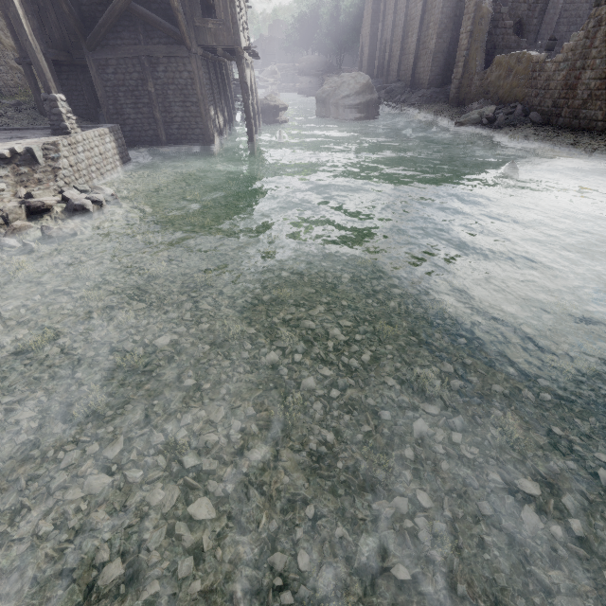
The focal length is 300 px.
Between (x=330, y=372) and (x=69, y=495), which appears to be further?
(x=330, y=372)

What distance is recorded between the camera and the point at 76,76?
18781mm

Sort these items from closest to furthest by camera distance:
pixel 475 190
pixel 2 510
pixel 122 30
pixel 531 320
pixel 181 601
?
pixel 181 601 → pixel 2 510 → pixel 531 320 → pixel 475 190 → pixel 122 30

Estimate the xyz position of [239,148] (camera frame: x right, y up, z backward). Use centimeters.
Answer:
(-392, 949, -1858)

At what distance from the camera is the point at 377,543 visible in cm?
294

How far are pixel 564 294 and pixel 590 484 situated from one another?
433 centimetres

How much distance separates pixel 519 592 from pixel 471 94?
31.0 meters

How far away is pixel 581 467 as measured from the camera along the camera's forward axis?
3.54 meters

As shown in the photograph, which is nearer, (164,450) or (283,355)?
(164,450)

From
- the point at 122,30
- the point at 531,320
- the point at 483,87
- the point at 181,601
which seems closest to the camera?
the point at 181,601

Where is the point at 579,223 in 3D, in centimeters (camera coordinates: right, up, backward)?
(830, 238, -911)

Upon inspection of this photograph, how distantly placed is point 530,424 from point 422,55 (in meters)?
38.6

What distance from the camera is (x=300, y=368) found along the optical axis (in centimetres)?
466

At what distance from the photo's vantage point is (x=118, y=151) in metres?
12.9

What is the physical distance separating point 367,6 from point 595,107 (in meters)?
46.7

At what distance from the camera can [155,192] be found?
11.2 meters

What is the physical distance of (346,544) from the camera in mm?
2926

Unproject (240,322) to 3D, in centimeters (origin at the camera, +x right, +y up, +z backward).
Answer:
(-113, -36, -554)

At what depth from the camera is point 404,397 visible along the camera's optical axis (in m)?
4.26

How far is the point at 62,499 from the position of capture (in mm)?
3156

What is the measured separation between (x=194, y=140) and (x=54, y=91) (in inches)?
274

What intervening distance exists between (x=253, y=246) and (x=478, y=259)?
5.74 m

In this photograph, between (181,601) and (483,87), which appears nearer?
(181,601)
